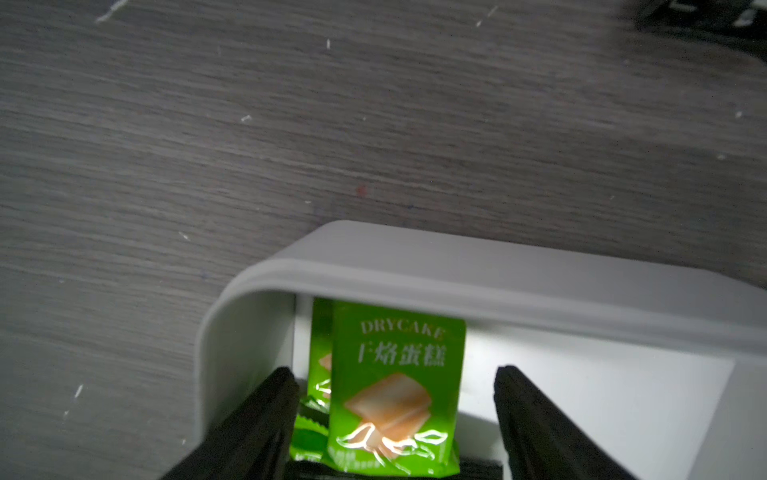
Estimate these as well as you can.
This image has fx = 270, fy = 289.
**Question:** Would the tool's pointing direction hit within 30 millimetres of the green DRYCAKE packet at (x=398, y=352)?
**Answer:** yes

